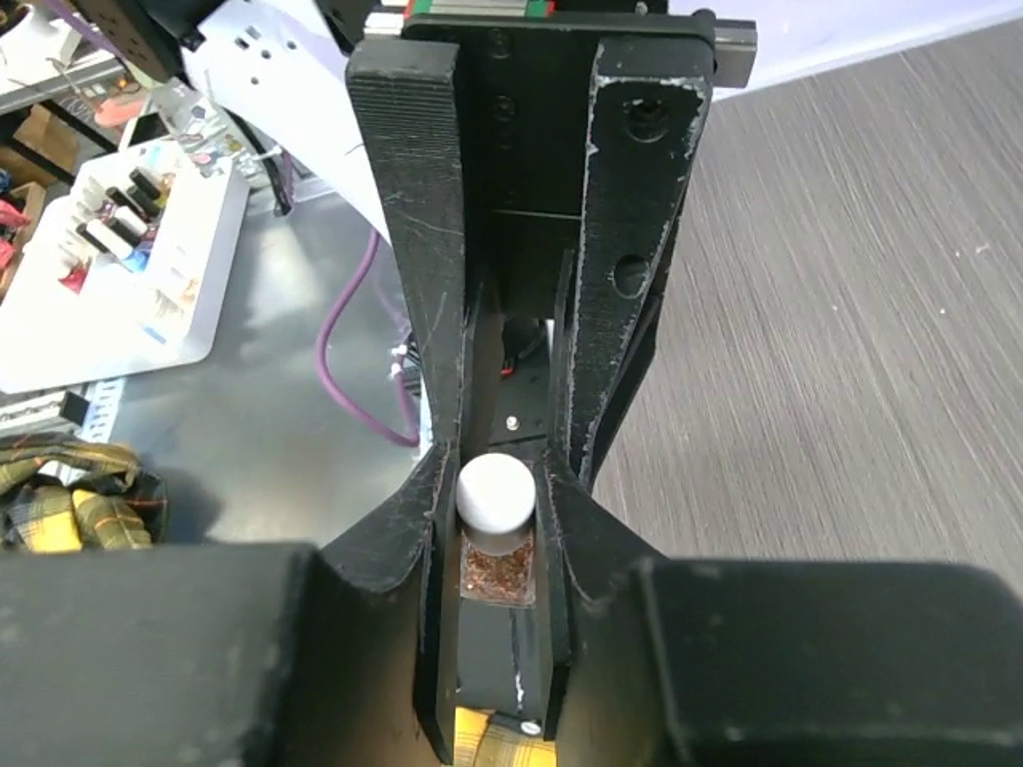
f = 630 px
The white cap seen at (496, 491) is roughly 1.4 centimetres across.
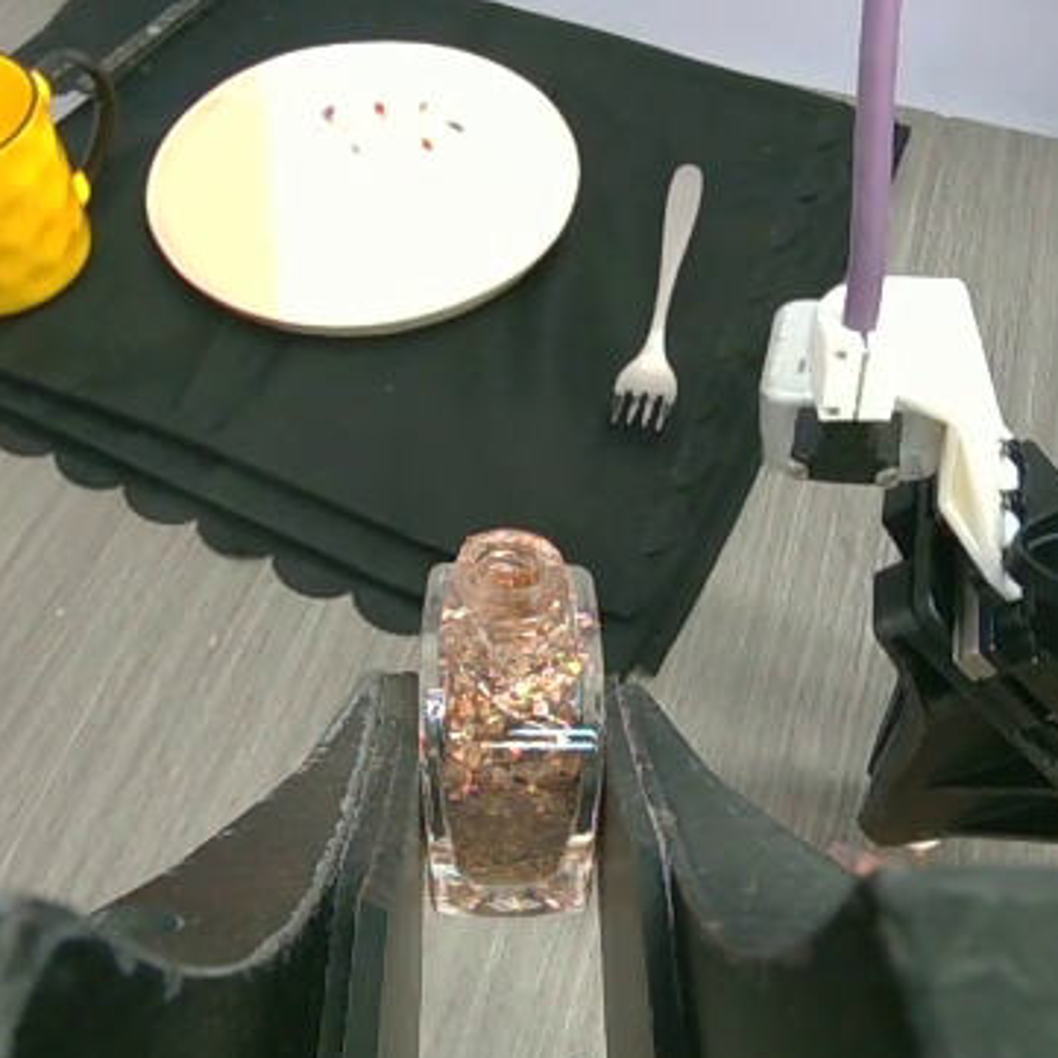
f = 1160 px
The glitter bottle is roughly 1.9 centimetres across.
